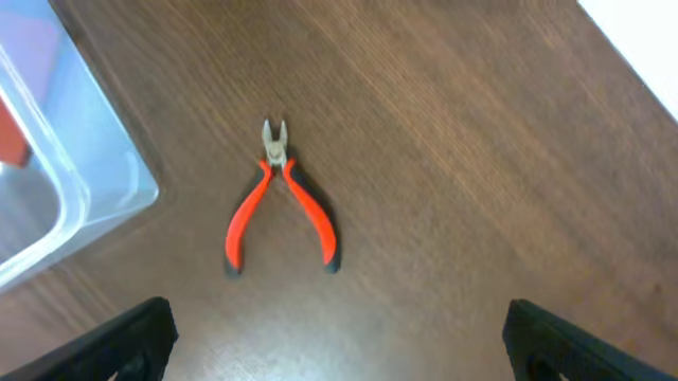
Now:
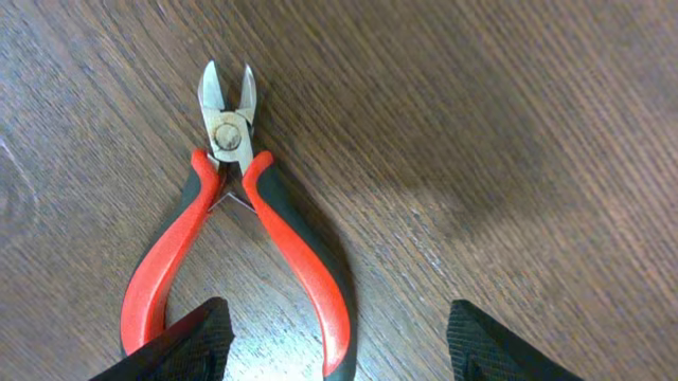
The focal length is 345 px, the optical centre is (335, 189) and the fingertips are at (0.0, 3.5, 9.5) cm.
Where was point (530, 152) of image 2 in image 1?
[416, 153]
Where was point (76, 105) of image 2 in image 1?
[201, 143]
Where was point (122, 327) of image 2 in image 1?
[226, 244]
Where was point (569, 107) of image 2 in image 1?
[432, 131]
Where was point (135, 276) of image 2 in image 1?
[233, 218]
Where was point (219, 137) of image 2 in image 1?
[272, 152]
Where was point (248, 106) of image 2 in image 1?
[283, 138]
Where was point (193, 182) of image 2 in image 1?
[259, 173]
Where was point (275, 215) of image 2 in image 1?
[298, 186]
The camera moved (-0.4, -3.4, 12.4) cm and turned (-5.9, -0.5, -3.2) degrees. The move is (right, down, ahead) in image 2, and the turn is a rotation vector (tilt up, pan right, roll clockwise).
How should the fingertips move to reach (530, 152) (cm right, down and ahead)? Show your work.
In image 1: (416, 153)
Lens distortion: small
Without the rotation = (416, 153) rotated by (5.9, 0.5, 3.2) degrees = (423, 121)
Shift in x = 423 - 530 = -107 px
Pixels from centre = 423 - 335 = 88 px
Depth = (focal length × move right - pixels from centre × move ahead) / shift = (345 × (-0.4) - 88 × 12.4) / (-107) = (-138 - 1091.2) / (-107) = -1229.2 / (-107) = 11.5 cm
Right of the camera = (x - centre x) × depth / focal length = (530 - 335) × 11.5 / 345 = 6.5 cm
Down from the camera = (y - centre y) × depth / focal length = (152 - 189) × 11.5 / 345 = -1.2 cm
Offset = (right, down, depth) - fingertips = (6.5, -1.2, 11.5) - (0.0, 3.5, 9.5) = (6.5, -4.7, 2.0) cm
Is that point where the fingertips would close? no
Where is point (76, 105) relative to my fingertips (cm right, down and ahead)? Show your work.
In image 1: (201, 143)
Lens distortion: small
Without the rotation = (201, 143) rotated by (5.9, 0.5, 3.2) degrees = (206, 99)
Shift in x = 206 - 76 = 130 px
Pixels from centre = 206 - 335 = -129 px
Depth = (focal length × move right - pixels from centre × move ahead) / shift = (345 × (-0.4) - (-129) × 12.4) / 130 = (-138 - (-1599.6)) / 130 = 1461.6 / 130 = 11.2 cm
Right of the camera = (x - centre x) × depth / focal length = (76 - 335) × 11.2 / 345 = -8.4 cm
Down from the camera = (y - centre y) × depth / focal length = (105 - 189) × 11.2 / 345 = -2.7 cm
Offset = (right, down, depth) - fingertips = (-8.4, -2.7, 11.2) - (0.0, 3.5, 9.5) = (-8.4, -6.2, 1.7) cm
Is that point where the fingertips would close? no
